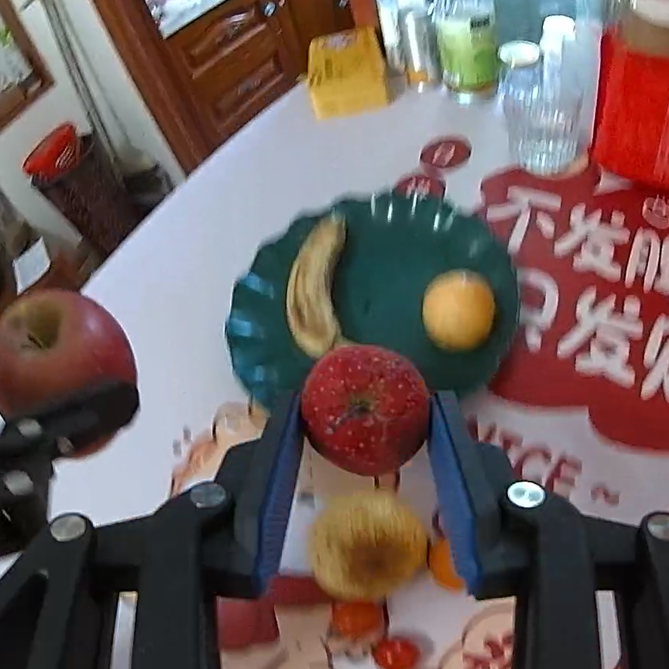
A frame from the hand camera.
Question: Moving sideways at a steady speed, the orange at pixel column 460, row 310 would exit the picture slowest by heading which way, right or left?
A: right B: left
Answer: B

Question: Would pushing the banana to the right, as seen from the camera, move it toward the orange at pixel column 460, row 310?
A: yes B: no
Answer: A

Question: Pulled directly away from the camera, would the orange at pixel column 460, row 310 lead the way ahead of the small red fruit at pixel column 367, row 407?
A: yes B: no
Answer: A

